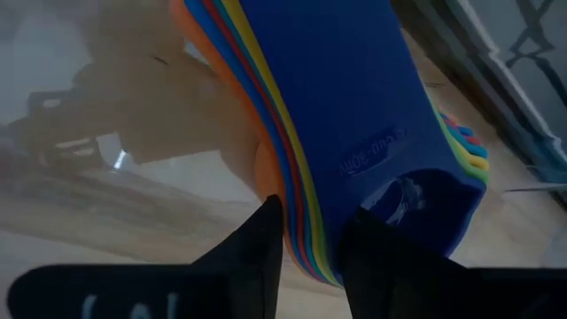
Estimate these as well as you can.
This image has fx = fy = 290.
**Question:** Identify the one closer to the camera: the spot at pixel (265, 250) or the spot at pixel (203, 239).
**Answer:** the spot at pixel (265, 250)

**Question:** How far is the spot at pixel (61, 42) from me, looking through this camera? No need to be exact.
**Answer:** 10 cm

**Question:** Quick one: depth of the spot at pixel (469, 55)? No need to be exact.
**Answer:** 19 cm

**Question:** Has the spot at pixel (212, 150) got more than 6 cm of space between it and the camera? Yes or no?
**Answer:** yes

